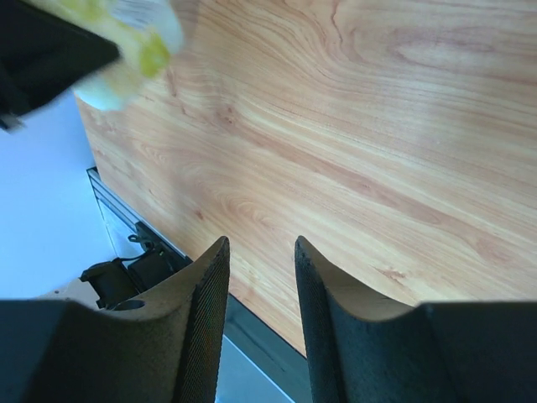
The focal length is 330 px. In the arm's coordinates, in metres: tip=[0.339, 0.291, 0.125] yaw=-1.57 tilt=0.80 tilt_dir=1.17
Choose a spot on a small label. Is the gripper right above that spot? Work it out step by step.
Small label: pixel (137, 13)
Spot straight below the gripper: (376, 165)
Offset right in the image ~ -0.184 m
Offset up in the image ~ 0.084 m
Image right, in the arm's axes = (cos(yaw), sin(yaw)) = (cos(-1.57), sin(-1.57)) = (0.001, -1.000)
Image up, in the arm's axes = (-sin(yaw), cos(yaw)) = (1.000, 0.001)
Move = offset right * image right + offset up * image up = -0.184 * (0.001, -1.000) + 0.084 * (1.000, 0.001) = (0.084, 0.184) m
New position = tip + move = (0.339, 0.291) + (0.084, 0.184) = (0.423, 0.475) m
Length of the move = sqrt(0.084**2 + 0.184**2) = 0.202 m
Lined up (within 0.02 m)? 0.202 >= 0.02, so no
